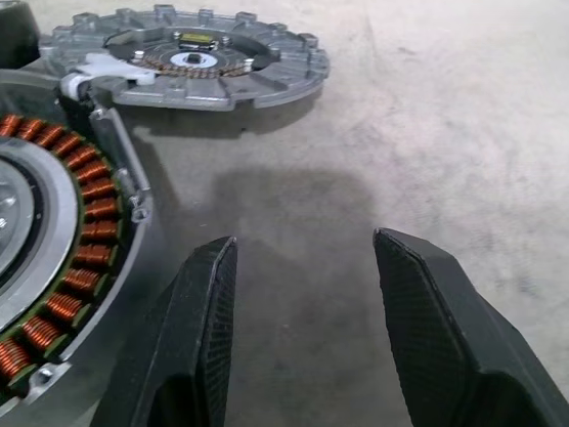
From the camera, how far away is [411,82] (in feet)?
0.540

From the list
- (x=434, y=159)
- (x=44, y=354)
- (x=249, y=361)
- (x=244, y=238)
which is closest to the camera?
(x=44, y=354)

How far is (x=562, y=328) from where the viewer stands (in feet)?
0.353

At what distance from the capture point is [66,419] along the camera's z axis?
77mm

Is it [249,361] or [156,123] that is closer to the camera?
[249,361]

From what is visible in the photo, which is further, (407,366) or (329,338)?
(329,338)

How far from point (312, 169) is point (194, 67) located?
5.2cm

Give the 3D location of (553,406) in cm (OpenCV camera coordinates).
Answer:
(3.5, 2.5, 5.5)

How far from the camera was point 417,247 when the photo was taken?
82mm

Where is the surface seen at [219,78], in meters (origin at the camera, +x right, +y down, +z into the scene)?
(-0.020, -0.041, 0.122)

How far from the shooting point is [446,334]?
64 mm

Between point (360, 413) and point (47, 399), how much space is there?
0.063 m

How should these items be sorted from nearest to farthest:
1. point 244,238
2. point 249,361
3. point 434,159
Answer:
point 249,361, point 244,238, point 434,159

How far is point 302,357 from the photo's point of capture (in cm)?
9.7

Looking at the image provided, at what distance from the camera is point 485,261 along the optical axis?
118 millimetres

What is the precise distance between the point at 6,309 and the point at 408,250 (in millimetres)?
80

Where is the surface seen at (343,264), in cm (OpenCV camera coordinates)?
(1.6, 1.4, 11.3)

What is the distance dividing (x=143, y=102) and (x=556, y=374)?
0.407 ft

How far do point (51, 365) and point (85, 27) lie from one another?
12.3 cm

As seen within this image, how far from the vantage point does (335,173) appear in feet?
0.437

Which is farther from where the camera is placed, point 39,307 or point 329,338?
point 329,338

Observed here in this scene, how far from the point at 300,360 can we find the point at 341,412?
0.046ft

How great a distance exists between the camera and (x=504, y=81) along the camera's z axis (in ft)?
0.552
